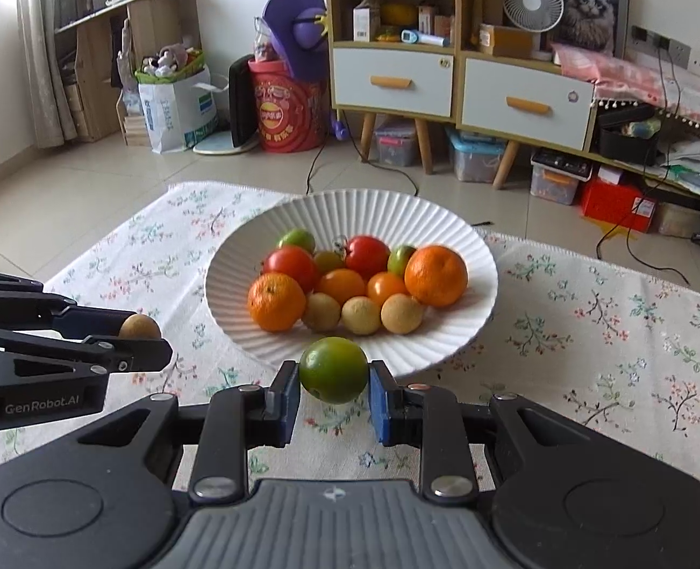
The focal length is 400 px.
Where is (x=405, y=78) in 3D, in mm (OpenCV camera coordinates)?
(159, -567, 998)

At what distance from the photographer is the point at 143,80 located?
1262mm

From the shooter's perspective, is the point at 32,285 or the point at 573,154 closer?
the point at 32,285

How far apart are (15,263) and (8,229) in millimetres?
328

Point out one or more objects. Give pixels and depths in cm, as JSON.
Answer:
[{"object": "round green tomato", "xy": [334, 369], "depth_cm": 13.2}, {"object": "white ribbed ceramic plate", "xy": [444, 219], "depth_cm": 32.2}]

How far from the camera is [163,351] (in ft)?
0.620

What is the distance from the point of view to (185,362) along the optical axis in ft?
0.873

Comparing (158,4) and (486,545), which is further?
(158,4)

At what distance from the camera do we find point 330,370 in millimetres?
132

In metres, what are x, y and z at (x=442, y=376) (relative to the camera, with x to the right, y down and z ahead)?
(0.060, 0.060, 0.250)

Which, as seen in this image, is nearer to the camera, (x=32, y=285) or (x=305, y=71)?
(x=32, y=285)

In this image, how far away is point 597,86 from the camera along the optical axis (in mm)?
779

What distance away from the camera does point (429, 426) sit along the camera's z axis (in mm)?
78

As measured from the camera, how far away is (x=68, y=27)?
1278mm

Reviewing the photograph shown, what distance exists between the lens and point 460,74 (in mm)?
930

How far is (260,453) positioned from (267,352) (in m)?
0.060

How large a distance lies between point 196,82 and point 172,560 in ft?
5.333

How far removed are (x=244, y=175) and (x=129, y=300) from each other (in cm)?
100.0
